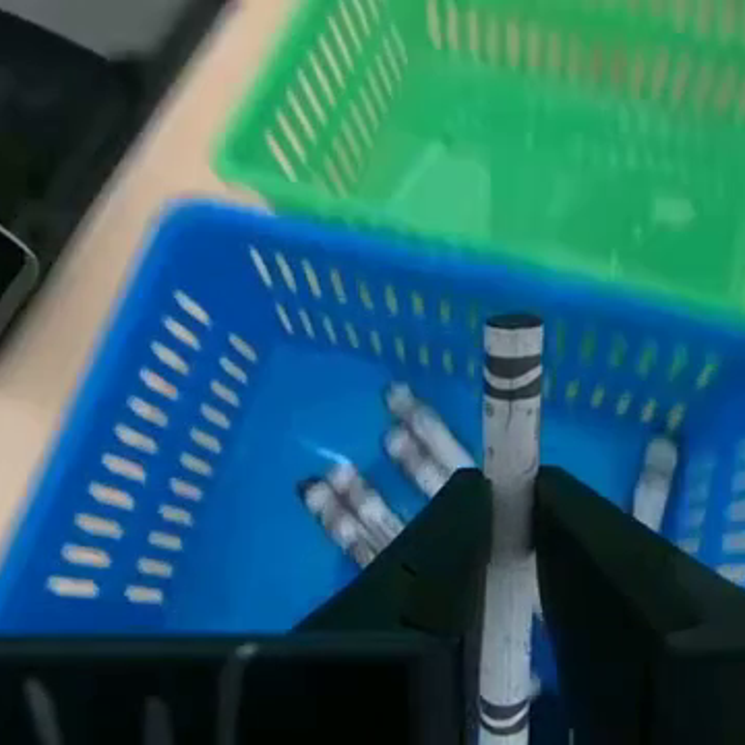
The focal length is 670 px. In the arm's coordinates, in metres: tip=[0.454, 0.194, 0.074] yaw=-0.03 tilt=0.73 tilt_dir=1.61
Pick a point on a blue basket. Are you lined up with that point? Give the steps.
Blue basket: pixel (280, 313)
Spot straight below the gripper: (519, 491)
Gap right in the picture ~ -0.064 m
Gap up in the picture ~ 0.062 m
Picture right, in the arm's axes = (cos(yaw), sin(yaw)) = (cos(-0.03), sin(-0.03)) = (1.000, -0.030)
Picture up, in the arm's axes = (-sin(yaw), cos(yaw)) = (0.030, 1.000)
Move = gap right * picture right + gap up * picture up = -0.064 * (1.000, -0.030) + 0.062 * (0.030, 1.000) = (-0.062, 0.064) m
Goal = tip + move = (0.454, 0.194) + (-0.062, 0.064) = (0.392, 0.258) m
Distance to move = sqrt((-0.062)**2 + 0.064**2) = 0.089 m
Lined up (within 0.02 m)? 0.089 >= 0.02, so no
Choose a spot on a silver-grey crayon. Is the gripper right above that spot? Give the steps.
Silver-grey crayon: pixel (514, 332)
Spot straight below the gripper: (519, 491)
Gap right in the picture ~ -0.001 m
Gap up in the picture ~ 0.018 m
Picture right, in the arm's axes = (cos(yaw), sin(yaw)) = (cos(-0.03), sin(-0.03)) = (1.000, -0.030)
Picture up, in the arm's axes = (-sin(yaw), cos(yaw)) = (0.030, 1.000)
Move = gap right * picture right + gap up * picture up = -0.001 * (1.000, -0.030) + 0.018 * (0.030, 1.000) = (0.000, 0.018) m
Goal = tip + move = (0.454, 0.194) + (0.000, 0.018) = (0.454, 0.212) m
Distance to move = sqrt(0.000**2 + 0.018**2) = 0.018 m
Lined up (within 0.02 m)? 0.018 < 0.02, so yes
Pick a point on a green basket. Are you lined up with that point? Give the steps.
Green basket: pixel (638, 143)
Spot straight below the gripper: (519, 491)
Gap right in the picture ~ 0.045 m
Gap up in the picture ~ 0.128 m
Picture right, in the arm's axes = (cos(yaw), sin(yaw)) = (cos(-0.03), sin(-0.03)) = (1.000, -0.030)
Picture up, in the arm's axes = (-sin(yaw), cos(yaw)) = (0.030, 1.000)
Move = gap right * picture right + gap up * picture up = 0.045 * (1.000, -0.030) + 0.128 * (0.030, 1.000) = (0.049, 0.127) m
Goal = tip + move = (0.454, 0.194) + (0.049, 0.127) = (0.503, 0.321) m
Distance to move = sqrt(0.049**2 + 0.127**2) = 0.136 m
Lined up (within 0.02 m)? 0.136 >= 0.02, so no
